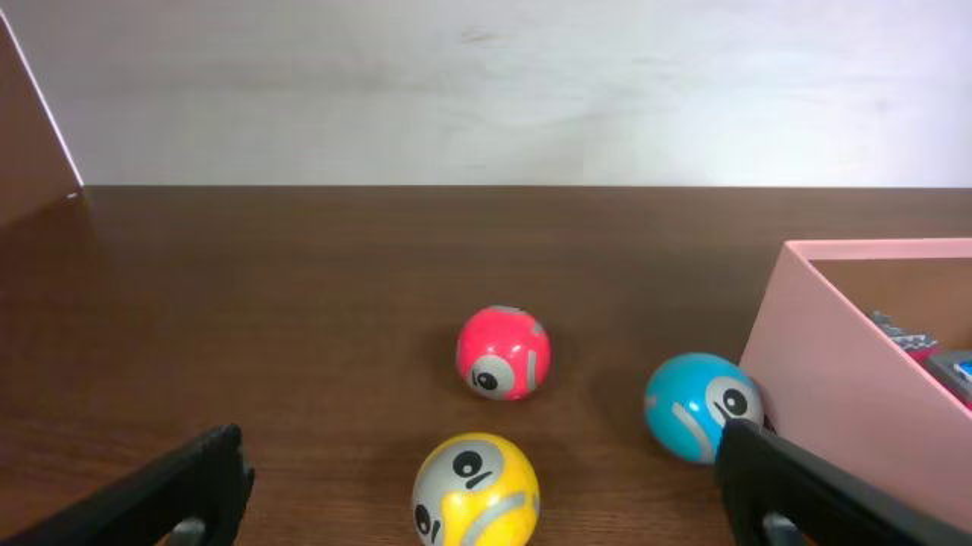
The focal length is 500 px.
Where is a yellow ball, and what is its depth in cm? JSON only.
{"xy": [477, 487], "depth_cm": 20.3}
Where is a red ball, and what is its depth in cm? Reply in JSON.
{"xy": [504, 342], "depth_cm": 29.1}
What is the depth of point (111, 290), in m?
0.432
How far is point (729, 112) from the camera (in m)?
0.561
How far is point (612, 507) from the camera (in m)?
0.255
